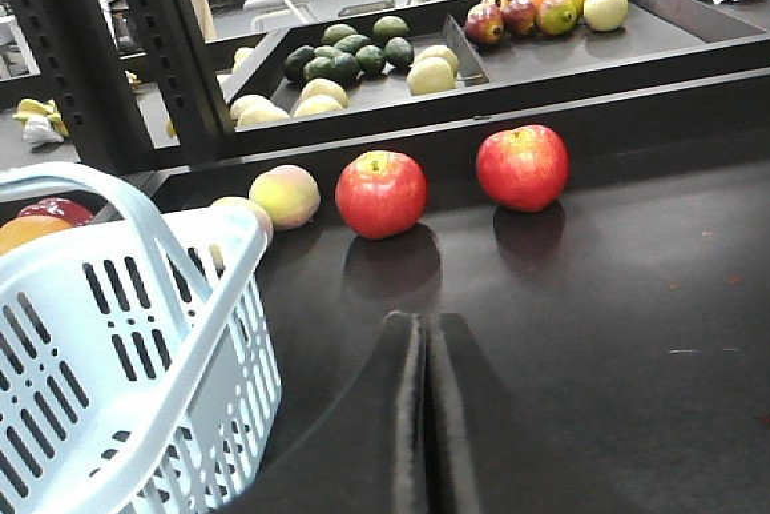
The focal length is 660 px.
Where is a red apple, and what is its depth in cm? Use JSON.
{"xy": [382, 189], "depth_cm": 67.4}
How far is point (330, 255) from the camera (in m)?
0.708
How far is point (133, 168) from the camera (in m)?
0.883
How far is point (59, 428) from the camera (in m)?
0.488
